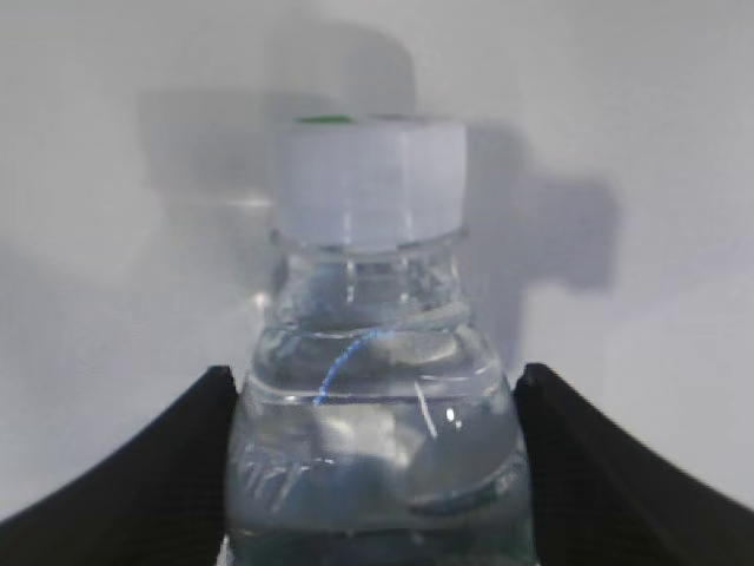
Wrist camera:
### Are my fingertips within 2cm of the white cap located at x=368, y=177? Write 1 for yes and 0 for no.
0

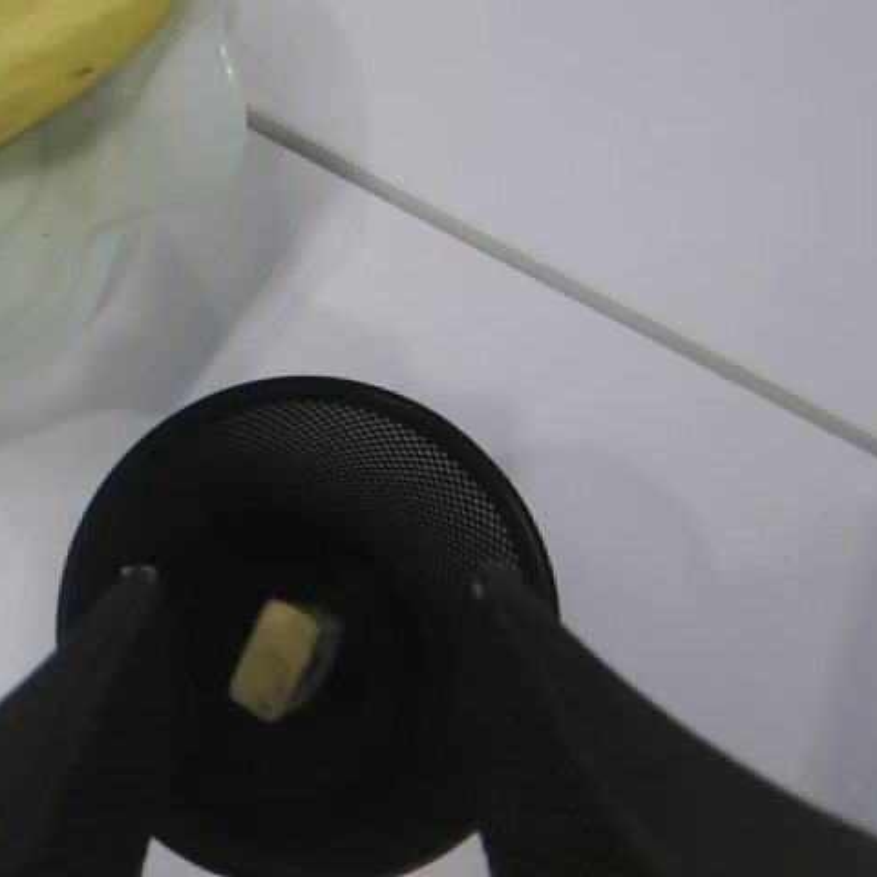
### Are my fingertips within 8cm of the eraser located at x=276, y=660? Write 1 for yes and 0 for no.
0

